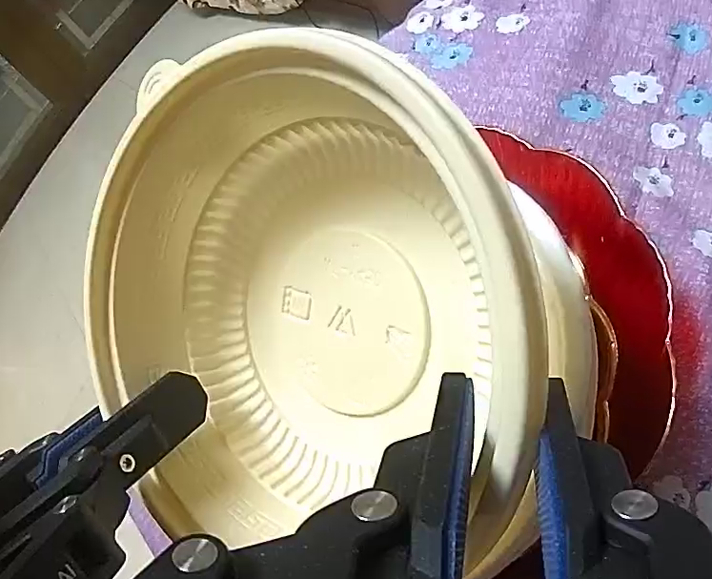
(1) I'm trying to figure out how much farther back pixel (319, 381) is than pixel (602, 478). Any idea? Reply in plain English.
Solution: The depth of pixel (319, 381) minus the depth of pixel (602, 478) comes out to 0.098 m.
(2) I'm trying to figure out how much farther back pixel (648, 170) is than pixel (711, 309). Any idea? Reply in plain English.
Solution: The depth of pixel (648, 170) minus the depth of pixel (711, 309) comes out to 0.044 m.
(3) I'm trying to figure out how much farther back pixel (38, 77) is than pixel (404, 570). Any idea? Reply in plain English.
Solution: The depth of pixel (38, 77) minus the depth of pixel (404, 570) comes out to 2.502 m.
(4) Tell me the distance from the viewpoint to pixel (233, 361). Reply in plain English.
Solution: Relative to the camera, pixel (233, 361) sits at a depth of 0.196 m.
